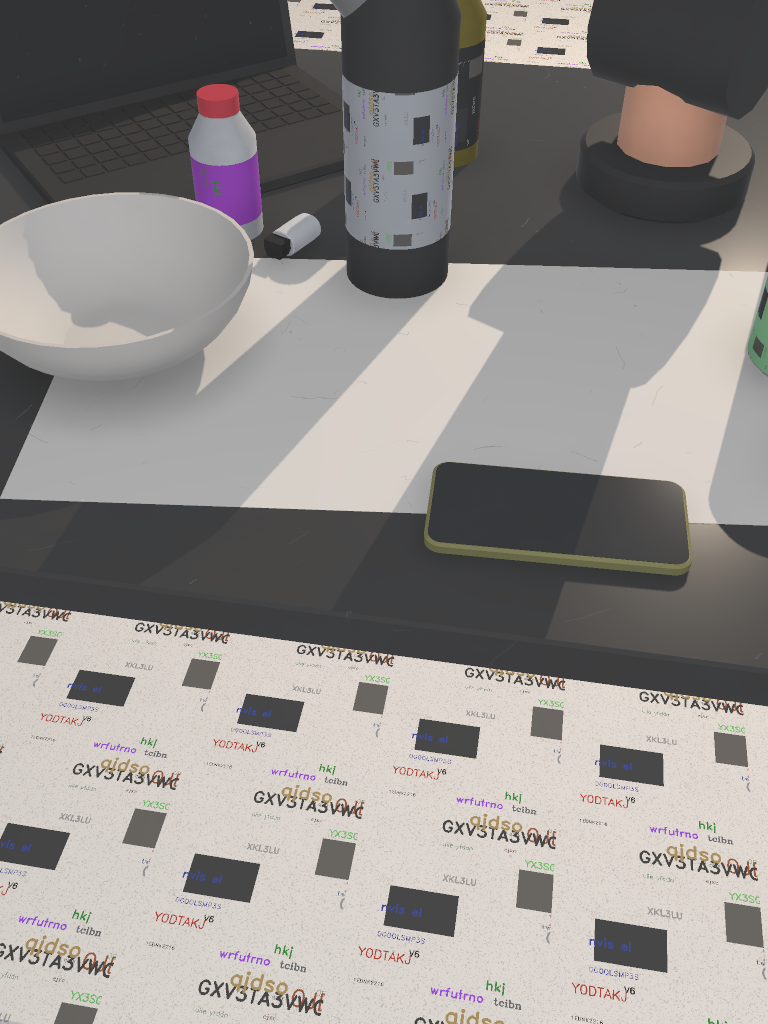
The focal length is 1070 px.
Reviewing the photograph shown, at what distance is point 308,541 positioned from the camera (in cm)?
59.7

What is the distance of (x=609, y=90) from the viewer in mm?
1040

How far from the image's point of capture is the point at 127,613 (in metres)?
0.589

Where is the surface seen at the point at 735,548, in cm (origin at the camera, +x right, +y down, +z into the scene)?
(19.6, 2.0, 59.4)

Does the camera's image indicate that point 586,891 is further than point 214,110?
Yes

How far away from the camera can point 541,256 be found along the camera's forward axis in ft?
2.681

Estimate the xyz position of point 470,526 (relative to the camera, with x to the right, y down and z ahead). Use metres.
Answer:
(0.048, 0.008, 0.594)

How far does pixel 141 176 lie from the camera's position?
88.3cm

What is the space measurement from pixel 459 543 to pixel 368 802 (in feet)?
2.759

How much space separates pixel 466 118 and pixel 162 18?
0.995 feet

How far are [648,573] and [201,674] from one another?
1.012 m

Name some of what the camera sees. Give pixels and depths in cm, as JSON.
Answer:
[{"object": "plug", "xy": [292, 236], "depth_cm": 80.4}, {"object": "bowl", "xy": [118, 284], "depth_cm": 76.9}]

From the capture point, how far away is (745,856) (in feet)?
4.252

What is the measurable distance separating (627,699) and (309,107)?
34.98 inches

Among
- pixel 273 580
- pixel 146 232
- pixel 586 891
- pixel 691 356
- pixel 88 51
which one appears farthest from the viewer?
pixel 586 891

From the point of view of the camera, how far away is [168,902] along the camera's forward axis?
4.106 feet

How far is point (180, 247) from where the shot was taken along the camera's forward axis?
0.766 metres

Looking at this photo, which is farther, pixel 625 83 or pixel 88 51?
pixel 88 51
